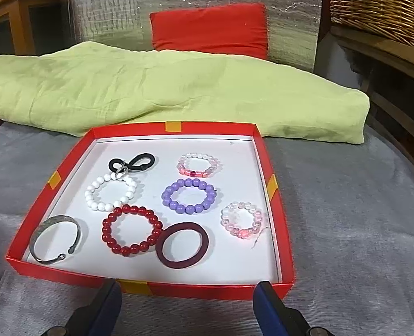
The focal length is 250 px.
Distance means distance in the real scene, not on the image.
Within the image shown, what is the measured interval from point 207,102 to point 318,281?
0.329 meters

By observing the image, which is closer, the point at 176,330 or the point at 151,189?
the point at 176,330

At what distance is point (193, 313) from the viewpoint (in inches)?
6.91

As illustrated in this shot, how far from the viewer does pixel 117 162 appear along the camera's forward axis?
0.331 m

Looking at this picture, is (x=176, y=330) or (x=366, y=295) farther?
(x=366, y=295)

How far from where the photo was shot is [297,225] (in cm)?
26.3

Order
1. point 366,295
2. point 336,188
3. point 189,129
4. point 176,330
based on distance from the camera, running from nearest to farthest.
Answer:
1. point 176,330
2. point 366,295
3. point 336,188
4. point 189,129

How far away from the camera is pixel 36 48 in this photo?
748 millimetres

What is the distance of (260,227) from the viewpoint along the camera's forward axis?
0.825ft

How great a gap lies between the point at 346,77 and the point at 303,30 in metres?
0.277

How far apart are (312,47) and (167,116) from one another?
0.728 m

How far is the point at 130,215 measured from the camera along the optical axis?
256 mm

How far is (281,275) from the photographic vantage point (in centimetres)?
19.9

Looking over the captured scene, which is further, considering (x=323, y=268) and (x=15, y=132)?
(x=15, y=132)

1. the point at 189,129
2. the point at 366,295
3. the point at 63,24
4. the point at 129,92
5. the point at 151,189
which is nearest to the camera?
the point at 366,295

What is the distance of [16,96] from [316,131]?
56.2 centimetres

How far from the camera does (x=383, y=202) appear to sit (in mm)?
307

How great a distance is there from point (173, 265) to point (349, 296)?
17.3cm

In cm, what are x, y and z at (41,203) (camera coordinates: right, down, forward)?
(-19.3, 3.4, 24.7)

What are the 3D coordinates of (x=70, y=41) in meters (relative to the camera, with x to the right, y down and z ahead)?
(-0.561, -0.587, 0.885)

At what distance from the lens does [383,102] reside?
784mm

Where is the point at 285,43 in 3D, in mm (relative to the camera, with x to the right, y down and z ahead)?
(300, -484, 848)

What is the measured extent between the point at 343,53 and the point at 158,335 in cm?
110.5
